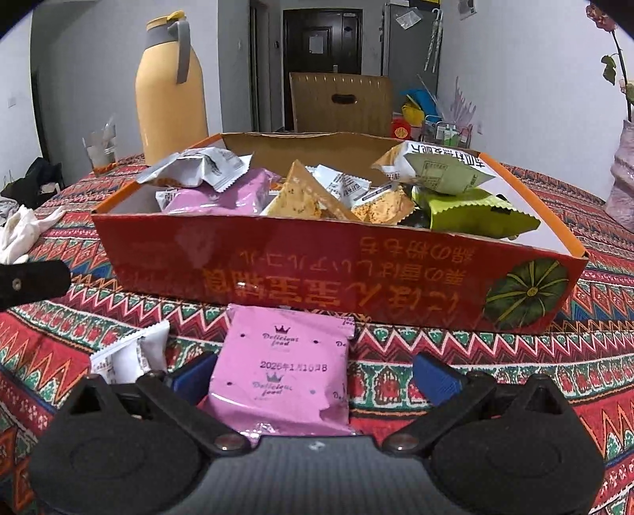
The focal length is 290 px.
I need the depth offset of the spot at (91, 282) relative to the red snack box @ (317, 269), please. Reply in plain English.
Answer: Around 53 mm, I think.
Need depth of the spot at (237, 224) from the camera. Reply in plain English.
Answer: Looks like 140 mm.
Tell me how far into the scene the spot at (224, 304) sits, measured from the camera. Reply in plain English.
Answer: Somewhere near 187 mm.
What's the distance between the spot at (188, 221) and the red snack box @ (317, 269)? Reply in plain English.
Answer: I get 74 mm.
